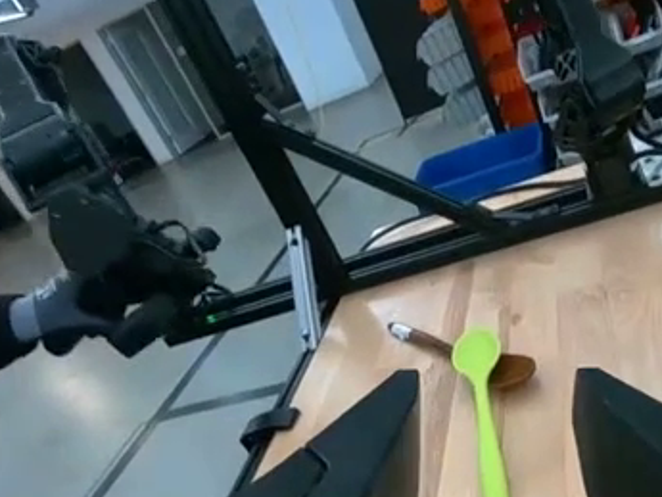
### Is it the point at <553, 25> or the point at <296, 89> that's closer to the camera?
point at <553, 25>

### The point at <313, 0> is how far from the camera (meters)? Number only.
5.47

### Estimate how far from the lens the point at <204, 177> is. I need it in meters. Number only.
5.44

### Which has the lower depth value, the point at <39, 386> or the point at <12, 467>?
point at <12, 467>

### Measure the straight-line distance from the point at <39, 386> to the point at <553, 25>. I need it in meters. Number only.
3.79

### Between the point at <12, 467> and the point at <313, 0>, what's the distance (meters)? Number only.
4.18

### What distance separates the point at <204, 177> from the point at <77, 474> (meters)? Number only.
3.20

